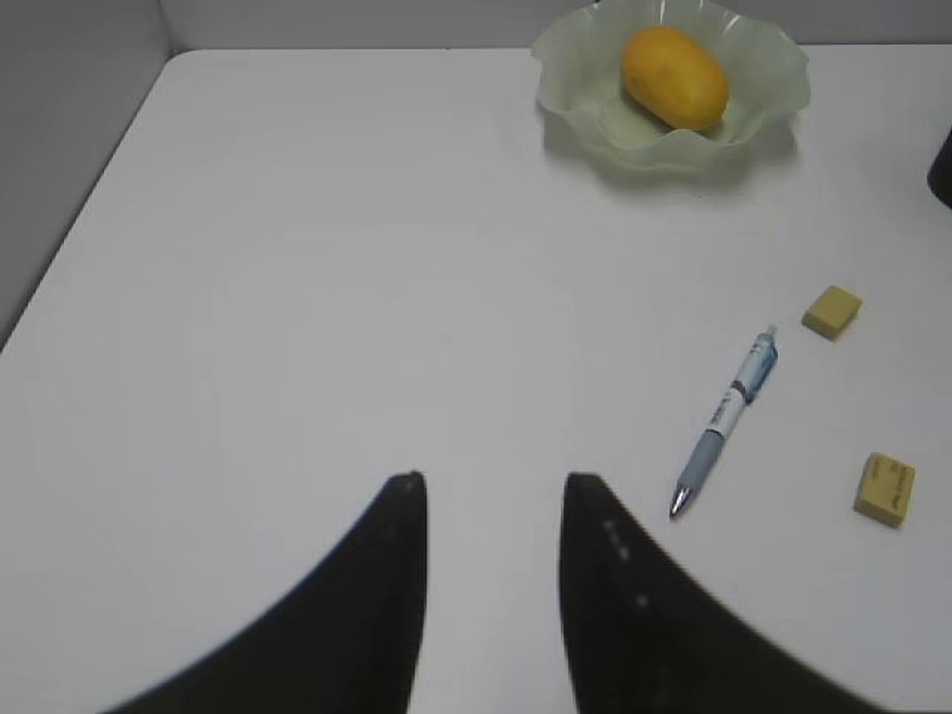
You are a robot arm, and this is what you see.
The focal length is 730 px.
[request] Relative to my fingertips, how far to the side is the eraser at column 884, row 491 in inches? Roughly is fine. Reply in plain English.
[reply] The off-center distance of the eraser at column 884, row 491 from the gripper centerline is 8in to the right.
